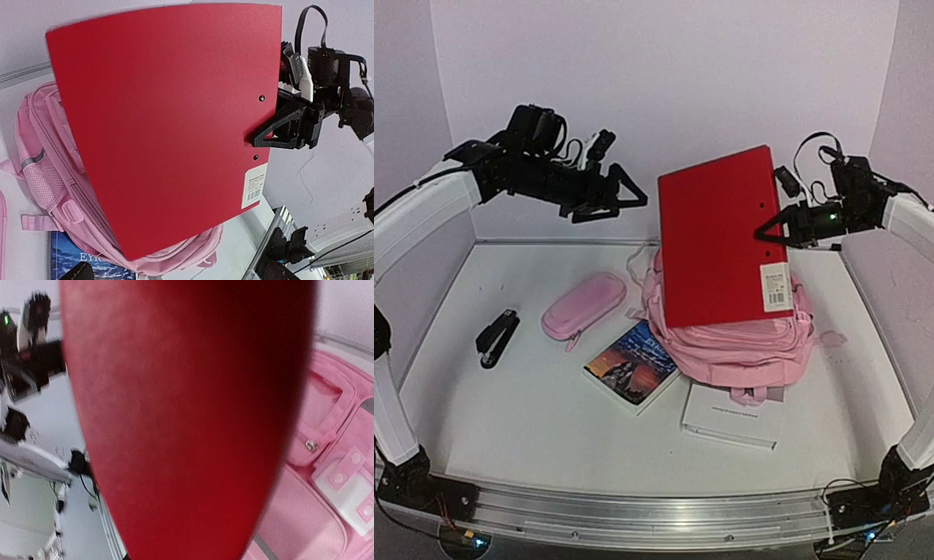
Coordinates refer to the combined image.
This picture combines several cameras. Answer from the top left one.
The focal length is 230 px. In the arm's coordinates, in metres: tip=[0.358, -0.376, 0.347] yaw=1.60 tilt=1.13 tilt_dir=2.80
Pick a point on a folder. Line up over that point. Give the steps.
Folder: at (168, 122)
Spot straight below the gripper: (61, 271)
Offset right in the picture ≈ 0.027 m
Offset up in the picture ≈ 0.143 m
Picture right, in the arm's axes = (cos(yaw), sin(yaw)) = (cos(1.60), sin(1.60)) = (-0.029, 1.000)
Picture up, in the arm's axes = (-sin(yaw), cos(yaw)) = (-1.000, -0.029)
Move = offset right × picture right + offset up × picture up = 0.027 × (-0.029, 1.000) + 0.143 × (-1.000, -0.029) = (-0.144, 0.023) m
Goal = tip + move = (0.358, -0.376) + (-0.144, 0.023) = (0.214, -0.353) m
Distance to move = √((-0.144)² + 0.023²) = 0.146 m
Lined up to begin with (within 0.02 m)? 0.146 ≥ 0.02, so no
